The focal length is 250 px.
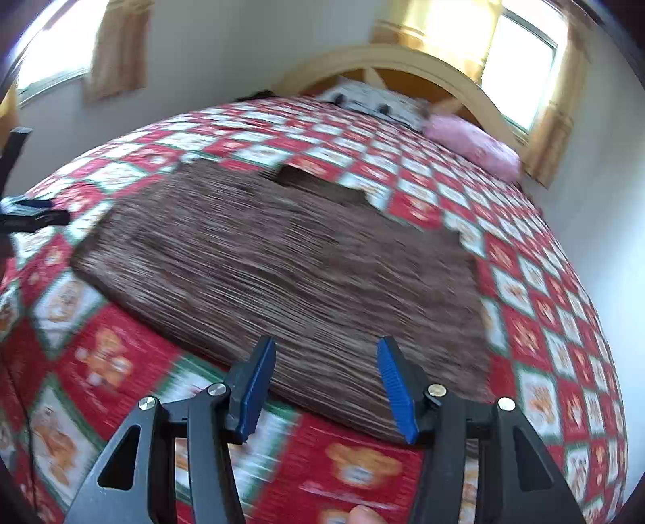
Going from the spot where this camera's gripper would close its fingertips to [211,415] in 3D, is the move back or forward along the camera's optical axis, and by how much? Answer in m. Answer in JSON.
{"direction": "back", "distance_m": 0.070}

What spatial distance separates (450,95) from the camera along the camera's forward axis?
1086 millimetres

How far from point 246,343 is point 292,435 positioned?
0.069m

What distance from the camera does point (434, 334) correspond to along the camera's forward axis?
186mm

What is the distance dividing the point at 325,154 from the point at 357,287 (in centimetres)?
34.2

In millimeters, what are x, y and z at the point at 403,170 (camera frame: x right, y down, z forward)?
(181, -248, 520)

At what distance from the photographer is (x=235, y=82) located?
1.453 meters

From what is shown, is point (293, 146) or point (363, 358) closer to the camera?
point (363, 358)

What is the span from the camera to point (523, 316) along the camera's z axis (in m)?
0.256

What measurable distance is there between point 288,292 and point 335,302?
3.9cm

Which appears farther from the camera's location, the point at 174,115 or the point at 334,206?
the point at 174,115

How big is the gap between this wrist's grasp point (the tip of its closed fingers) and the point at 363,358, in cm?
4.9

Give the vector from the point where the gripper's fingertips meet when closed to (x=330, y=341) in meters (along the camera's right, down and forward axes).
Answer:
(0.002, 0.009, 0.043)

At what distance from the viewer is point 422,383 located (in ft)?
0.247

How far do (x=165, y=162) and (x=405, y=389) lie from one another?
18.42 inches

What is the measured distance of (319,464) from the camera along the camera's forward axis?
111mm

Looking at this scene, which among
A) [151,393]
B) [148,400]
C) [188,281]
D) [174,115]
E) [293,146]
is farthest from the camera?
[174,115]

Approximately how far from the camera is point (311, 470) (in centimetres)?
10.7

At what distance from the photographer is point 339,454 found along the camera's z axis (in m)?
0.117

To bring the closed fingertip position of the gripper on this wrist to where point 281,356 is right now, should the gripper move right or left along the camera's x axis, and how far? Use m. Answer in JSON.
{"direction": "left", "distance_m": 0.030}

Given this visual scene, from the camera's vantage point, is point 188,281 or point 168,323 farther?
point 188,281

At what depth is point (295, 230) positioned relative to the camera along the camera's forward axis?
245 mm

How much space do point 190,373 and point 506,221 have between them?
0.708m

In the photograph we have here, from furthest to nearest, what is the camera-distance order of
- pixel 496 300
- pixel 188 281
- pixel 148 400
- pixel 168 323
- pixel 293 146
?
pixel 293 146, pixel 496 300, pixel 188 281, pixel 168 323, pixel 148 400

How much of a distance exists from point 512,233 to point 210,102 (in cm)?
202.6

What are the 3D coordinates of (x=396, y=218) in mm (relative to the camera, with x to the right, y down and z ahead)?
(100, -83, 336)

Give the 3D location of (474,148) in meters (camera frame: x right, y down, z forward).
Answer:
(0.747, -0.646, 0.955)
